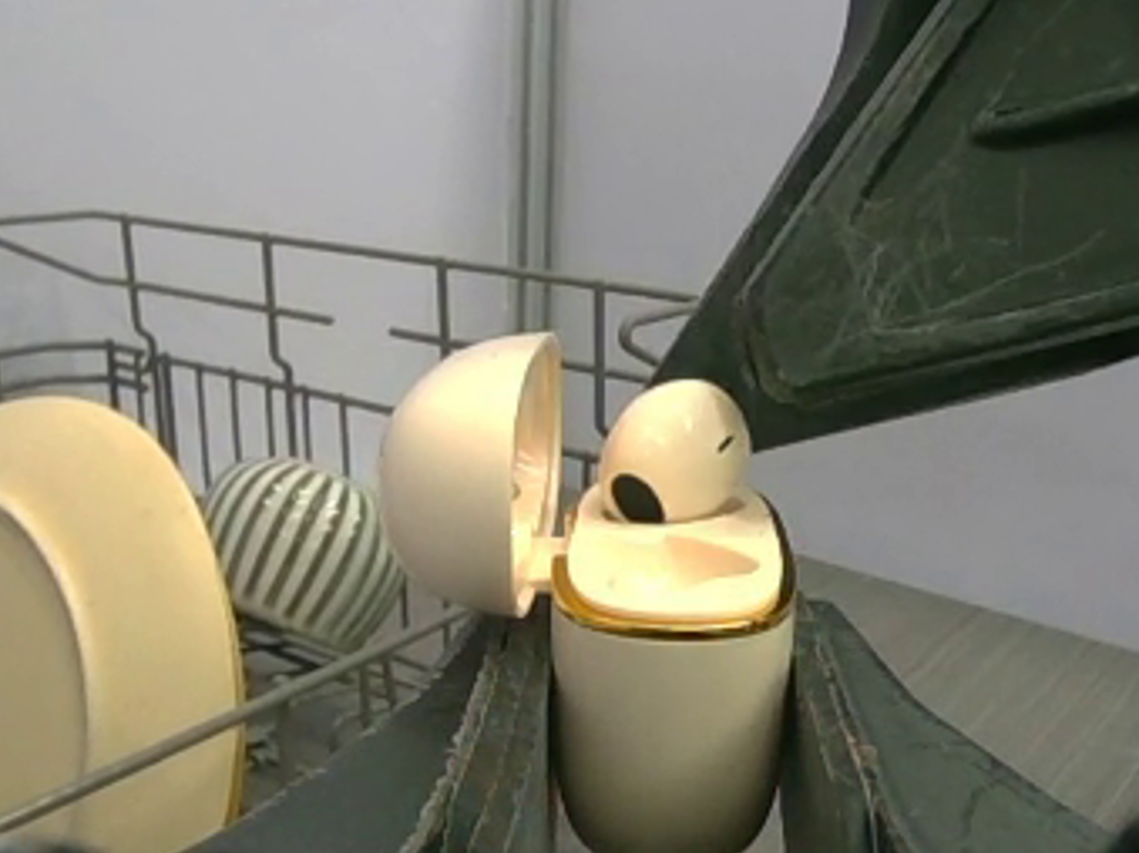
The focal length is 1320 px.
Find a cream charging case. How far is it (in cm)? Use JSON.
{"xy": [673, 616], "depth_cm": 11.2}
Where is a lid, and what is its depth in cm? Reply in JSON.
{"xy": [472, 458], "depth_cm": 11.1}
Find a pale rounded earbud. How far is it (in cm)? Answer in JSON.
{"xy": [680, 441], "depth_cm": 12.9}
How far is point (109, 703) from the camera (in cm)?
36.4
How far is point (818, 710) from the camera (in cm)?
10.5
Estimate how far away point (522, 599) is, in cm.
11.9
